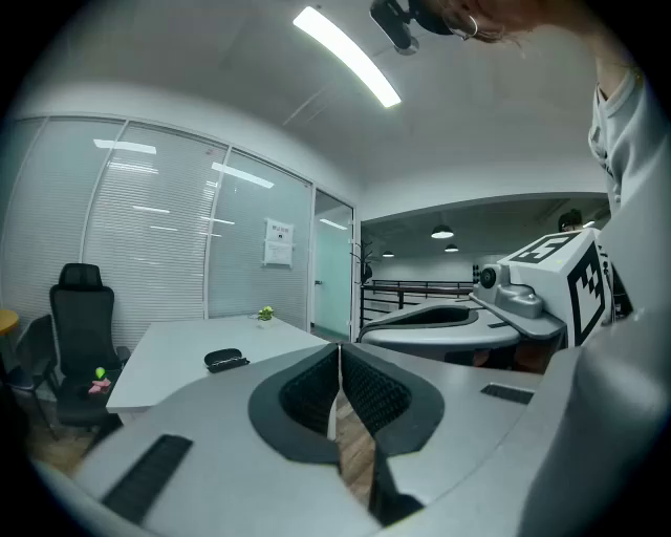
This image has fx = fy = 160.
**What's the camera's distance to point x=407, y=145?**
7 ft

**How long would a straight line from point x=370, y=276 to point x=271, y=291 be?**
5 ft

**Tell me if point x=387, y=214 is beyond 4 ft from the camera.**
Yep

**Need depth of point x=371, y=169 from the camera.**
8 ft

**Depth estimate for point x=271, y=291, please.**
5 ft

